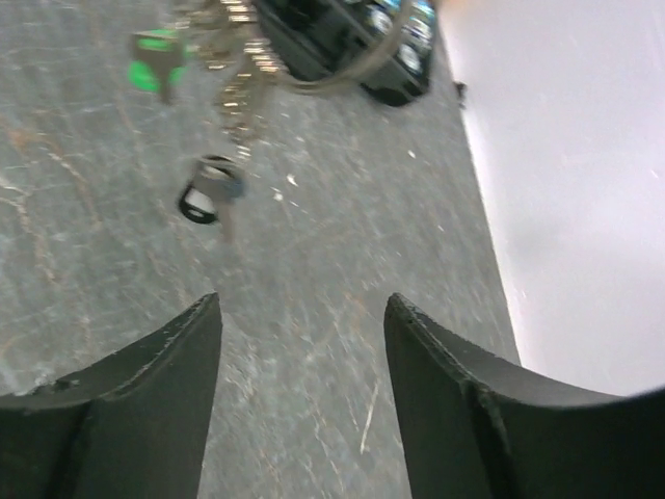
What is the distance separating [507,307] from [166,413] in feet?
2.037

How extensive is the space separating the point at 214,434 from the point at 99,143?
21.9cm

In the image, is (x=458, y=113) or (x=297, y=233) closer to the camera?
(x=297, y=233)

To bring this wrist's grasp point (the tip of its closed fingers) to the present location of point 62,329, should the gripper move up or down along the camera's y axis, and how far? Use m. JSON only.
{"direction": "down", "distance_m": 0.031}

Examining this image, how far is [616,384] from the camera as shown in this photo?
0.583 m

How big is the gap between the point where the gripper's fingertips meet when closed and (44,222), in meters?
0.208

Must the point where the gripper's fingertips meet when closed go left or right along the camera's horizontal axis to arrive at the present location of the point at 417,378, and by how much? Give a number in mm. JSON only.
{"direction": "right", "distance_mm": 31}

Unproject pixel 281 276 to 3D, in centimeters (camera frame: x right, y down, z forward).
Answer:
(-4.5, 2.3, 38.4)

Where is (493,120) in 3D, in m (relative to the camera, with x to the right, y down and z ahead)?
(0.234, -0.189, 0.669)

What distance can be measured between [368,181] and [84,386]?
0.436 meters

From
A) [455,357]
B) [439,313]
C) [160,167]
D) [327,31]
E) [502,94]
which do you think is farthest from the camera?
[502,94]

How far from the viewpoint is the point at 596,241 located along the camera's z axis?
0.587 m

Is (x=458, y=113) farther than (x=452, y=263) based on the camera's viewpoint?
Yes

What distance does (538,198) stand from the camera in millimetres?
633

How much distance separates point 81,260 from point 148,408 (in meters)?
0.235

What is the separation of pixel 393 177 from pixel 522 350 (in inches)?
12.80

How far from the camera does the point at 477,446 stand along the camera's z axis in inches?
2.88

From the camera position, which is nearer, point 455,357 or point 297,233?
point 455,357

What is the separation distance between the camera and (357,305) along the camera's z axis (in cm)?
44.0

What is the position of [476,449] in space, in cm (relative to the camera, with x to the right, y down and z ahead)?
(2.3, 3.3, 7.4)

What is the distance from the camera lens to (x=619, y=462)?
0.046 metres

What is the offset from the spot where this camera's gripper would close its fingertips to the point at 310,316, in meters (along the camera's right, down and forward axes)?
(-0.010, 0.042, 0.247)

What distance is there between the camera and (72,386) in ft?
0.241

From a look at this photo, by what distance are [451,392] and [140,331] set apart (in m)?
0.259

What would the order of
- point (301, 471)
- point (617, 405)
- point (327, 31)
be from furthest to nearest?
point (327, 31) → point (301, 471) → point (617, 405)

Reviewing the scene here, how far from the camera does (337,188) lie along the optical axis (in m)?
0.454

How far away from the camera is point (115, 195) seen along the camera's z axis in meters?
0.301
